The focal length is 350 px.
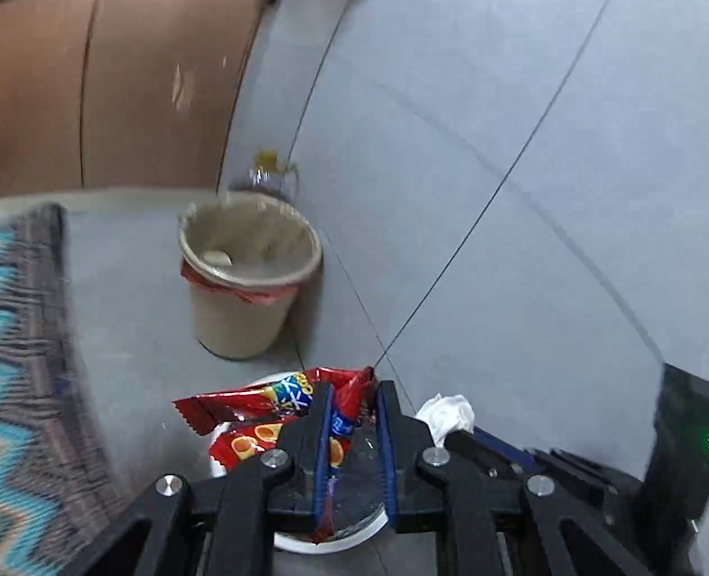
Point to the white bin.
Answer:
[326, 541]

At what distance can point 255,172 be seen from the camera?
29.47 inches

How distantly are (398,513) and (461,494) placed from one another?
0.015 meters

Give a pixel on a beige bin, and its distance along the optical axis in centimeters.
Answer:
(248,271), 56.7 centimeters

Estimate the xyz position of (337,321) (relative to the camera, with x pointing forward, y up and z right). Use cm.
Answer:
(63.4, -6.1, -3.1)

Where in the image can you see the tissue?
[445, 412]

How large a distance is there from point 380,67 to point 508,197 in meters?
0.348

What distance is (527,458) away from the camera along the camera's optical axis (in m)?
0.169

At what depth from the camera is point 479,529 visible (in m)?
0.053

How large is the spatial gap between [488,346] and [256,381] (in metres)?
0.538

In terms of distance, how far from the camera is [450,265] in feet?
1.276

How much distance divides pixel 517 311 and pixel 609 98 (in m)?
0.224

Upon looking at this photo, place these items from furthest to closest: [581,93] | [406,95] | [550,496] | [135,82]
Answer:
[135,82] → [406,95] → [581,93] → [550,496]

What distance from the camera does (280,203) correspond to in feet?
2.397

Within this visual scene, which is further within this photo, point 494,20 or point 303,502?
point 494,20

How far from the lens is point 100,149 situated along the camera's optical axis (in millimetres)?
736

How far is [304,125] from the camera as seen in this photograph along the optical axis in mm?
762

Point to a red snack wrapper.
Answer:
(259, 412)

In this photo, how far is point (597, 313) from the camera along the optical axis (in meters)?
0.235

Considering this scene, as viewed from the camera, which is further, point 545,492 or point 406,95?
point 406,95

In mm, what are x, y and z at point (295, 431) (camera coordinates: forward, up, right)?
(94, -42, -17)
